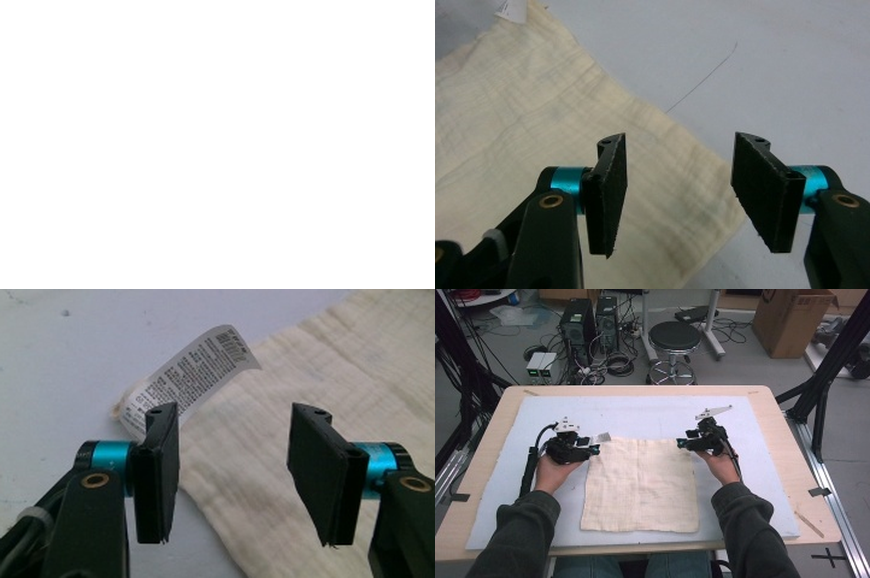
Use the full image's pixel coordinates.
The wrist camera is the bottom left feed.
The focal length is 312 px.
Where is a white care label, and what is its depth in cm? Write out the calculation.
Pixel: (193, 374)
Opposite edges: (124, 425), (244, 341)
Size in the image = √((244 − 124)² + (425 − 341)²) = 146 px
True size ≈ 7.5 cm
Distance = focal length × true size ÷ size in the image = 312 × 7.5 ÷ 146 = 16.0 cm
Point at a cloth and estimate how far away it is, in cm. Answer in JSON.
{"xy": [332, 385], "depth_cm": 19.3}
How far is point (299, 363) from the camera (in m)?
0.202
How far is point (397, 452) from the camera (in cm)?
8.0
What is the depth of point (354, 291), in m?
0.254
